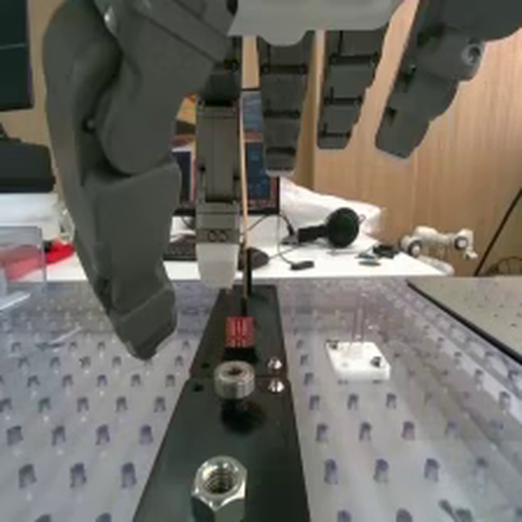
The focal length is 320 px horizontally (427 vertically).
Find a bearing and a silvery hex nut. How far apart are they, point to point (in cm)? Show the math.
Bearing: pixel (236, 381), depth ≈ 17.6 cm
Silvery hex nut: pixel (220, 485), depth ≈ 11.9 cm
Gap across the image ≈ 1.4 cm
Depth gap = 17.6 − 11.9 = 5.7 cm
Straight-line distance = √(gap across the image² + depth gap²) = √(1.4² + 5.7²) = 5.9 cm
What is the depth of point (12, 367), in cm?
24.2
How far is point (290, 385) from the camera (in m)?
0.20
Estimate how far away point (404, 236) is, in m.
2.65
